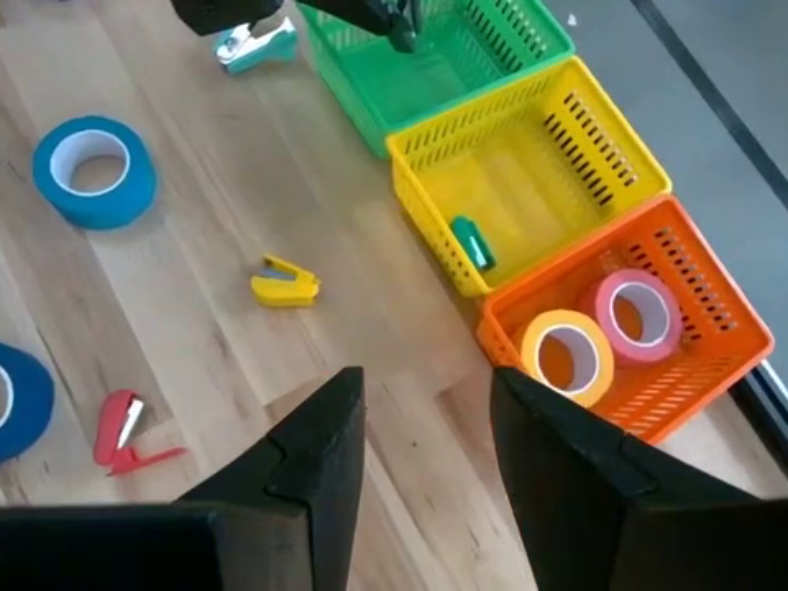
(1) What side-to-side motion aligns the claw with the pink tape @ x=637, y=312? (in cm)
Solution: Right: 15.6 centimeters.
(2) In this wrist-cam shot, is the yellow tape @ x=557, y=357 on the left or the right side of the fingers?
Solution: Right.
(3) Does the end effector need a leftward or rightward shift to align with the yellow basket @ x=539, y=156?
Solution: Right.
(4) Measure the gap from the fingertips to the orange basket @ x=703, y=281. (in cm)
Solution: 29.2 centimeters.
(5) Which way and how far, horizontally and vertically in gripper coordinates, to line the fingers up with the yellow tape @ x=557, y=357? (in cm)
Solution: Right: 9.9 centimeters; down: 10.0 centimeters.
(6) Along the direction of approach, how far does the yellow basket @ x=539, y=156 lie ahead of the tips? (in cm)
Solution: 30.1 centimeters.
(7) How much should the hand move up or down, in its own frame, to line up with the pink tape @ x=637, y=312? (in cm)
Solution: Down: 7.8 centimeters.
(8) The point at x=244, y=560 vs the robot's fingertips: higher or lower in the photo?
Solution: Lower.
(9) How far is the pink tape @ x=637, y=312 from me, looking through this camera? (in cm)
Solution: 35.1 centimeters.
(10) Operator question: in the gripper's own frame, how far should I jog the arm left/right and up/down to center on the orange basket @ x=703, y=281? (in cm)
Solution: Right: 18.8 centimeters; down: 5.2 centimeters.
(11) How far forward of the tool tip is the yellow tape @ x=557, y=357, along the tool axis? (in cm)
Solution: 21.0 centimeters.
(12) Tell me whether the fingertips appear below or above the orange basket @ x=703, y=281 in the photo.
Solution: Below.
